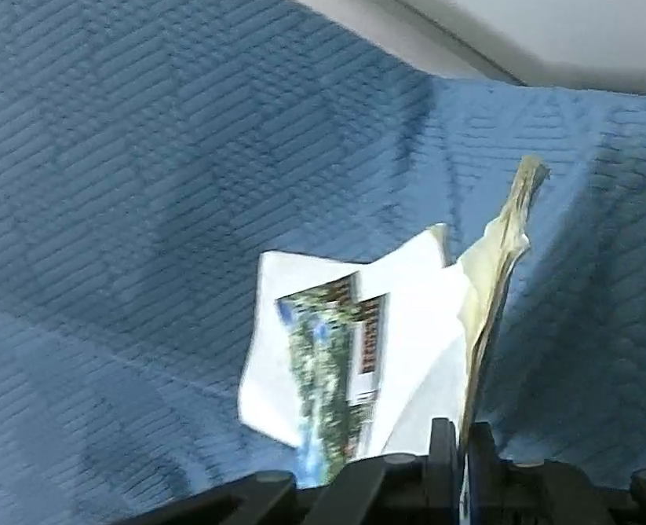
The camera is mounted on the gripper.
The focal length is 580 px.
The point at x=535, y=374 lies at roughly twenty-eight centimetres from the camera.
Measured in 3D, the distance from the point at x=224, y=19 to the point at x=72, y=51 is thirteen centimetres.
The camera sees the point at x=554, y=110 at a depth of thirty-four centimetres.
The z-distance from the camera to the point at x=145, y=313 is fifty centimetres.
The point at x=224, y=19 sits forty-four centimetres from the camera.
